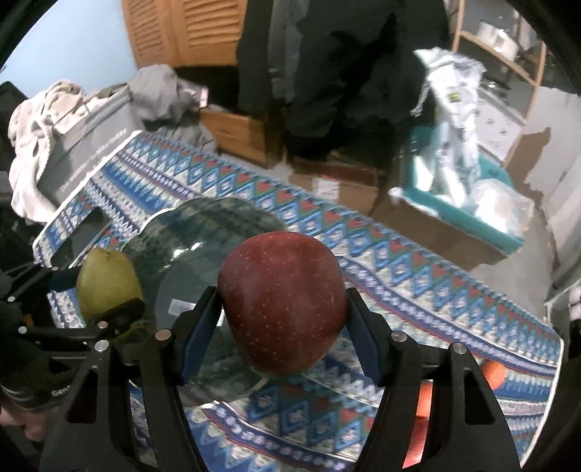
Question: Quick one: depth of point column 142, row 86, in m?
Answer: 0.530 meters

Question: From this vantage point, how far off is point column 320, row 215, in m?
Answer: 0.299 meters

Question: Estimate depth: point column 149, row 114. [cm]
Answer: 60.4 centimeters

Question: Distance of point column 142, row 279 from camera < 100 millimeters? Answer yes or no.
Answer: no

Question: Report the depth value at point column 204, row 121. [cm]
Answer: 82.5 centimeters

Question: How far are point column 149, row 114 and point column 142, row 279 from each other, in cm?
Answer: 65.2 centimeters

